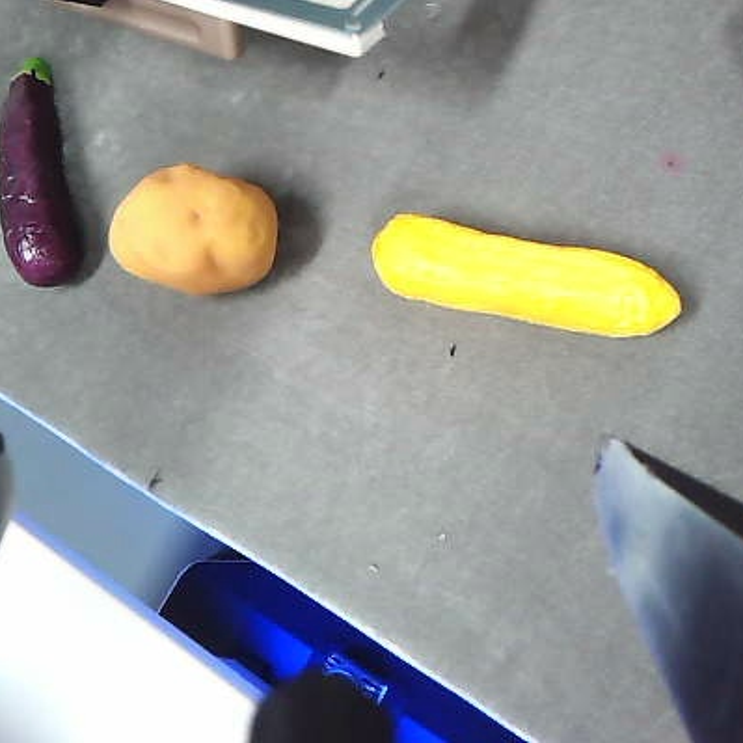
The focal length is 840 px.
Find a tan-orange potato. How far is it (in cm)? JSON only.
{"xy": [192, 228], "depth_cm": 40.1}
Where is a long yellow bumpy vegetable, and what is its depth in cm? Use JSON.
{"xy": [526, 274], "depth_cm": 35.7}
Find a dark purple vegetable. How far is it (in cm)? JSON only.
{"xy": [38, 183], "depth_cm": 47.3}
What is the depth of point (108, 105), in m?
0.520
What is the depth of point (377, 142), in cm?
44.6
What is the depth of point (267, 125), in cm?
47.4
